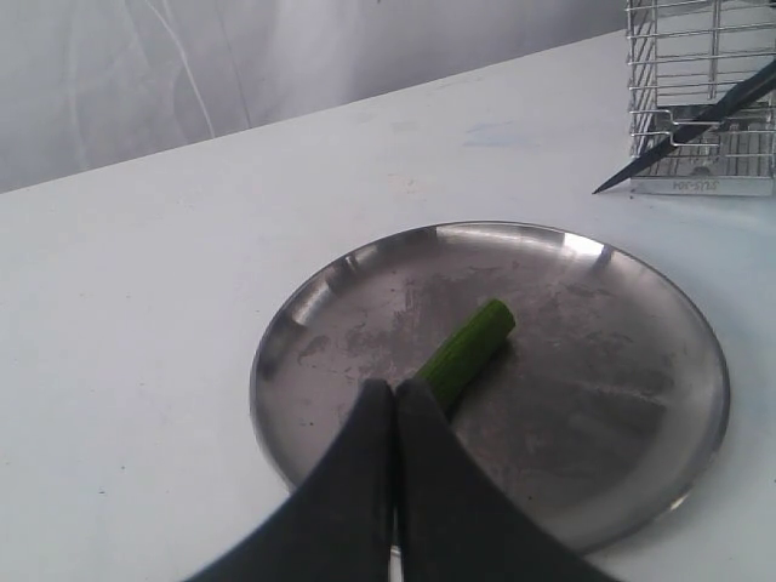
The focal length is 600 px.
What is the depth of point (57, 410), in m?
0.35
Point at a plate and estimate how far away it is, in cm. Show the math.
Location: (594, 418)
Edge pixels: (272, 321), (726, 427)
Size in pixels = sqrt((726 - 272)^2 + (427 - 321)^2) = 466 px
True size: about 24.8 cm
Depth = focal length * true size / size in pixels = 600 * 24.8 / 466 = 31.9 cm
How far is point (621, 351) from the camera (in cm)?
33.5
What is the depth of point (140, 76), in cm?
68.0
